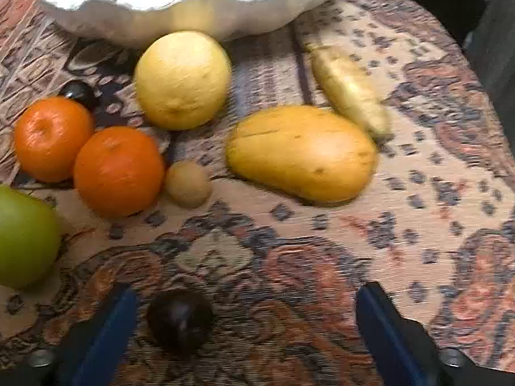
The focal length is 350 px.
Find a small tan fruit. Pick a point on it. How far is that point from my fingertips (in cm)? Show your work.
Where the fingertips would meet: at (247, 288), depth ≈ 12.9 cm
Small tan fruit: at (188, 183), depth ≈ 16.7 cm
Forward = object depth − fingertip depth = 16.7 − 12.9 = 3.8 cm
Right of the fingertips ≈ -2.8 cm
Down from the fingertips ≈ -4.0 cm
Straight-line distance = √(forward² + right² + down²) = √(3.8² + (-2.8)² + (-4.0)²) = 6.2 cm
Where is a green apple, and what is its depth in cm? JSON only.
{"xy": [13, 236], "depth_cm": 12.4}
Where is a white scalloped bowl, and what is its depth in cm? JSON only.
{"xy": [184, 12], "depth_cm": 17.9}
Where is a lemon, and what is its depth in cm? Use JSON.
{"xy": [183, 80], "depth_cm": 16.7}
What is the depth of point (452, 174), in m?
0.191
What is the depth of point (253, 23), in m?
0.209
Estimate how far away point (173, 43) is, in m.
0.174
